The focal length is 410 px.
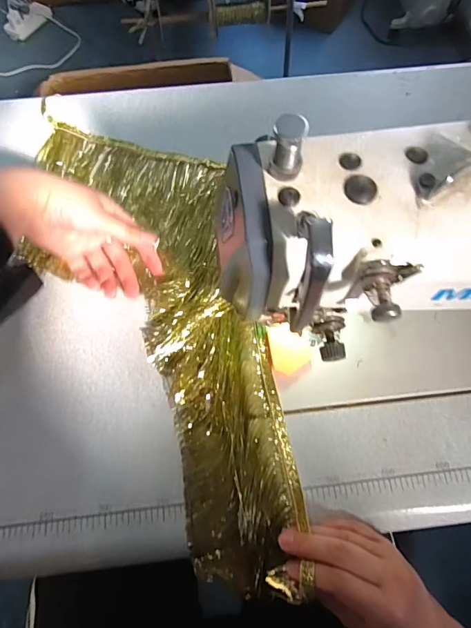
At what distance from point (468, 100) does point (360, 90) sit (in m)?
0.133

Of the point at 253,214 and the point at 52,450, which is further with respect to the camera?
the point at 52,450

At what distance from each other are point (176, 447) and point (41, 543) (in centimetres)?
13.6

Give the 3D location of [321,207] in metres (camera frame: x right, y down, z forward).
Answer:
(0.043, -0.054, 0.209)

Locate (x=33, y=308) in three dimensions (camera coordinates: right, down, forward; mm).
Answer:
(-207, -5, 424)

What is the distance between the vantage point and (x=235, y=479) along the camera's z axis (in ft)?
1.194

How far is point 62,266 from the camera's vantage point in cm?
43.2

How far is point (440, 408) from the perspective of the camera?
39.5 centimetres

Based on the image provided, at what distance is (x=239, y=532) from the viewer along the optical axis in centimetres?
35.4

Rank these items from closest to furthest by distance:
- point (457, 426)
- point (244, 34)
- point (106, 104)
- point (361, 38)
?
1. point (457, 426)
2. point (106, 104)
3. point (244, 34)
4. point (361, 38)

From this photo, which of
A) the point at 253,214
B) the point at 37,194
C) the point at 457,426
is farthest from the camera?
the point at 457,426

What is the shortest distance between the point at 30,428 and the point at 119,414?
0.085 meters

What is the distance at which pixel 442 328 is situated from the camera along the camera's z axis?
42.0 centimetres

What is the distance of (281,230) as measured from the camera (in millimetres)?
207

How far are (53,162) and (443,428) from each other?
0.506 m

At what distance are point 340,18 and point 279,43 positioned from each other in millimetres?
349

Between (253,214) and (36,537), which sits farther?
(36,537)

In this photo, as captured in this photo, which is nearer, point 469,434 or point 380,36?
point 469,434

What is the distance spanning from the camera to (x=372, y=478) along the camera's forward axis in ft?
1.226

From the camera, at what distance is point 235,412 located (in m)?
0.386

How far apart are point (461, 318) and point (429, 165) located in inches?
10.12

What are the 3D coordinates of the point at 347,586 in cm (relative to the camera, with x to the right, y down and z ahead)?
(8.3, 20.3, 30.8)

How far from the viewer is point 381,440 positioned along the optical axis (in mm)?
384
